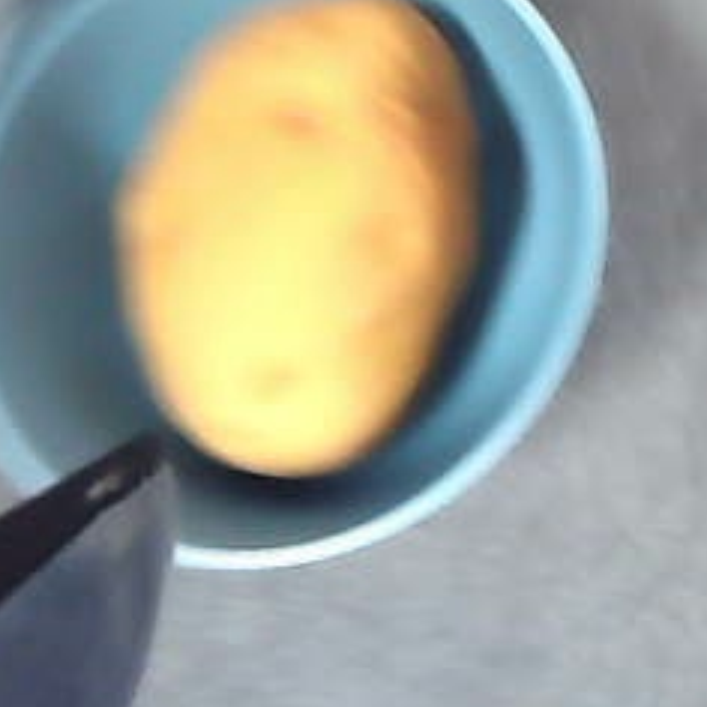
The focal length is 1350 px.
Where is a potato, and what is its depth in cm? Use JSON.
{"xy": [298, 196], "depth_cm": 24.0}
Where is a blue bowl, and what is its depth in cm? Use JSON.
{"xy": [31, 340], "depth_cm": 25.9}
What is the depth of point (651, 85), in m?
0.30
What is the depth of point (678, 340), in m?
0.28
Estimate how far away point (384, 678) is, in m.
0.28
